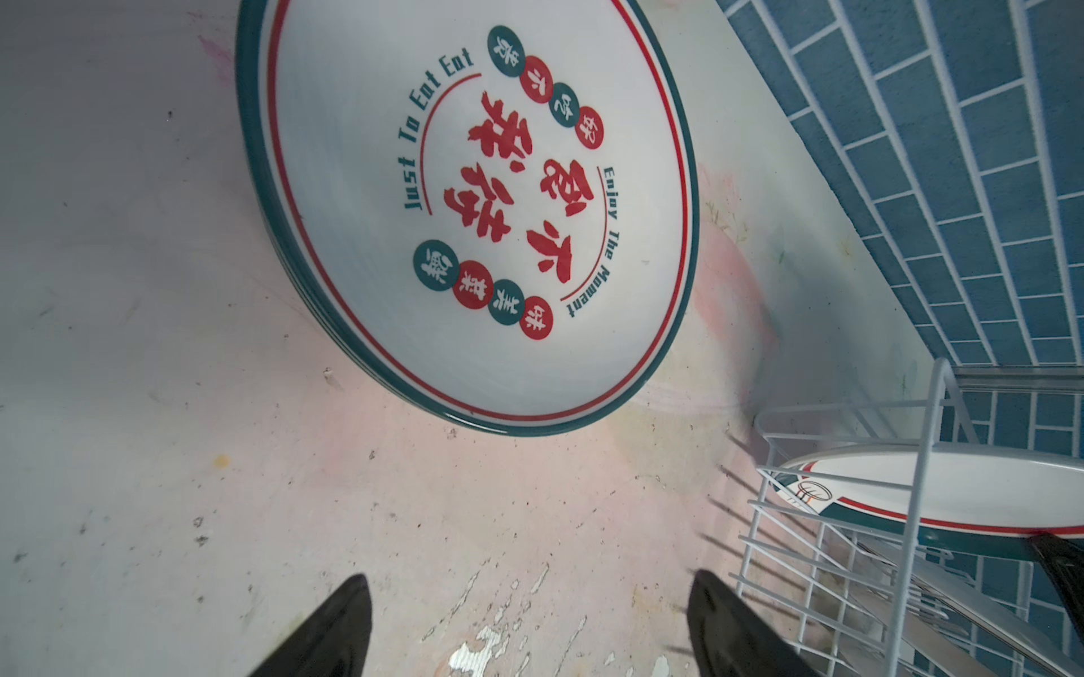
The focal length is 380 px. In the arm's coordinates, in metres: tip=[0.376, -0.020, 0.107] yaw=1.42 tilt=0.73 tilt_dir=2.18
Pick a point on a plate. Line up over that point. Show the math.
Plate: pixel (472, 163)
Spot straight below the gripper: (407, 490)
Gap right in the picture ≈ 0.017 m
Gap up in the picture ≈ 0.132 m
Picture right, in the arm's axes = (cos(yaw), sin(yaw)) = (cos(1.42), sin(1.42)) = (0.150, 0.989)
Picture up, in the arm's axes = (-sin(yaw), cos(yaw)) = (-0.989, 0.150)
Move = gap right × picture right + gap up × picture up = 0.017 × (0.150, 0.989) + 0.132 × (-0.989, 0.150) = (-0.128, 0.037) m
New position = tip + move = (0.376, -0.020) + (-0.128, 0.037) = (0.248, 0.017) m
Length of the move = √((-0.128)² + 0.037²) = 0.133 m
Lined up to begin with (within 0.02 m)? 0.133 ≥ 0.02, so no
